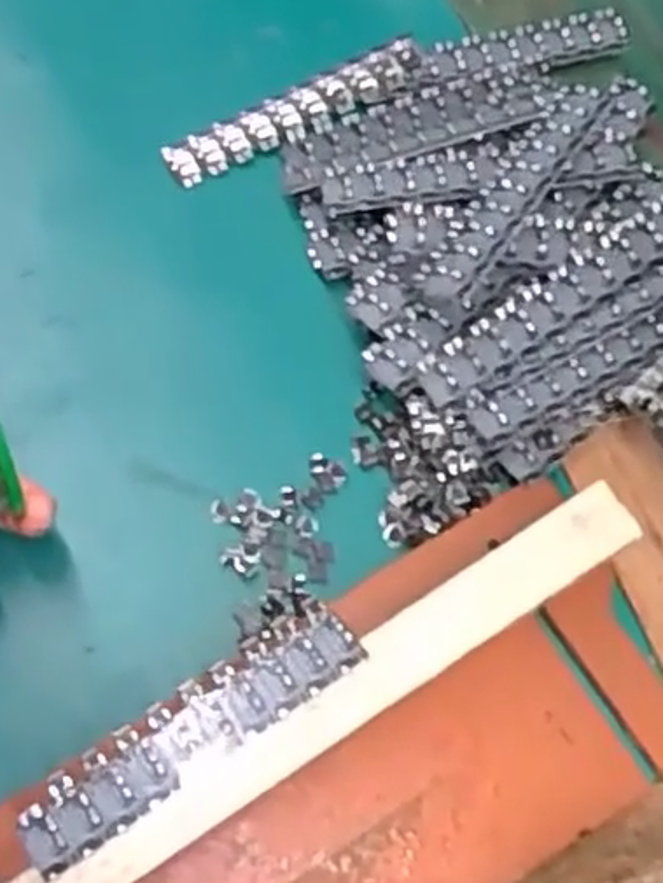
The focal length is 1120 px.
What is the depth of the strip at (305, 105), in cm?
43.1
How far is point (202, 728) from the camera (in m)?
0.32
